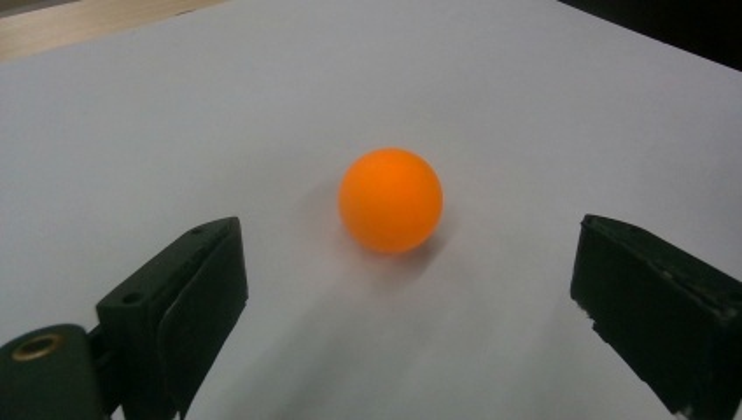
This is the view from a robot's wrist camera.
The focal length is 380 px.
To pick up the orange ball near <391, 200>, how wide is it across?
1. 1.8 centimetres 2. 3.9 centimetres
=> 2
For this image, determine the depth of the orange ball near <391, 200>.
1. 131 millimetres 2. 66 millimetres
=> 1
